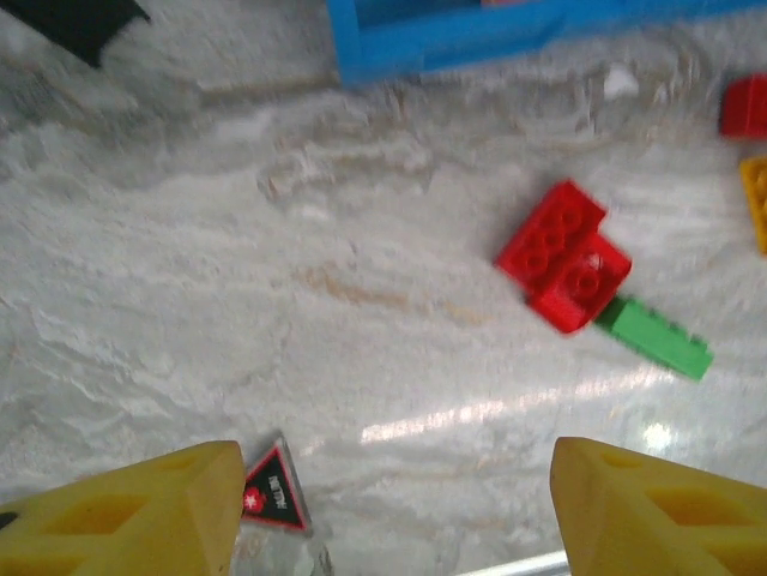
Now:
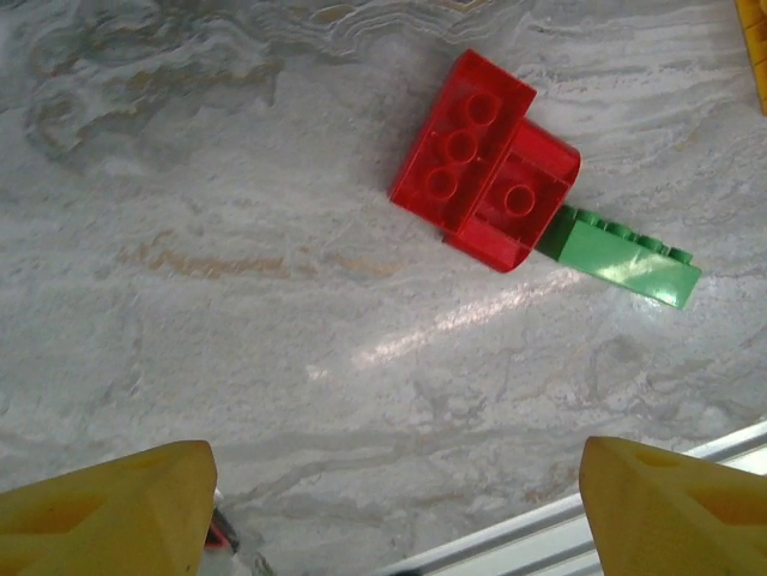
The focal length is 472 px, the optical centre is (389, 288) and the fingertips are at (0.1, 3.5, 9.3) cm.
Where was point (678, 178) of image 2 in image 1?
[699, 289]
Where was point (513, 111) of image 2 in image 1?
[590, 222]
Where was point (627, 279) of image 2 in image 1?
[659, 352]
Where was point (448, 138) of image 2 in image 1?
[544, 233]
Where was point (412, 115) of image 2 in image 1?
[518, 215]
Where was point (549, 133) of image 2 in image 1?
[612, 242]
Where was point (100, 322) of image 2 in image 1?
[262, 320]
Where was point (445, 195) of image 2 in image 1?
[537, 269]
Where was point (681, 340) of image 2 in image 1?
[695, 416]
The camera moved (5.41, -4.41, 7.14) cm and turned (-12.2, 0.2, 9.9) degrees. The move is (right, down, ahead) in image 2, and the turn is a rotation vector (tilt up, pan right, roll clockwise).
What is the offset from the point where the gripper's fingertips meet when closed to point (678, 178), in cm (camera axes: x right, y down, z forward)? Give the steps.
Match in image 1: (699, 289)
Lens distortion: small
Corrected for the turn = (699, 289) rotated by (12.2, -0.2, -9.9) degrees = (694, 132)
Disparity in y = 132 - 178 = -46 px
Pixels from centre = 132 - 288 = -156 px
Depth = (focal length * move down - pixels from centre * move ahead) / disparity = (472 * (-4.41) - (-156) * 7.14) / (-46) = (-2081.52 - (-1113.84)) / (-46) = -967.68 / (-46) = 21.0 cm
Right of the camera ≈ 13.0 cm
Down from the camera ≈ -5.0 cm
From the fingertips = (right, down, depth) - fingertips = (13.0, -5.0, 21.0) - (0.1, 3.5, 9.3) = (12.9, -8.5, 11.7) cm
Is that point where the fingertips would close? no
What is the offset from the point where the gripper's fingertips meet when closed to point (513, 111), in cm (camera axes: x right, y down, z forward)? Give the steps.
Match in image 1: (590, 222)
Lens distortion: small
Corrected for the turn = (590, 222) rotated by (12.2, -0.2, -9.9) degrees = (576, 79)
Disparity in x = 576 - 513 = 63 px
Pixels from centre = 576 - 389 = 187 px
Depth = (focal length * move right - pixels from centre * move ahead) / disparity = (472 * 5.41 - 187 * 7.14) / 63 = (2553.52 - 1335.18) / 63 = 1218.34 / 63 = 19.3 cm
Right of the camera = (x - centre x) * depth / focal length = (513 - 389) * 19.3 / 472 = 5.1 cm
Down from the camera = (y - centre y) * depth / focal length = (111 - 288) * 19.3 / 472 = -7.2 cm
From the fingertips = (right, down, depth) - fingertips = (5.1, -7.2, 19.3) - (0.1, 3.5, 9.3) = (5.0, -10.7, 10.0) cm
Is that point where the fingertips would close? no
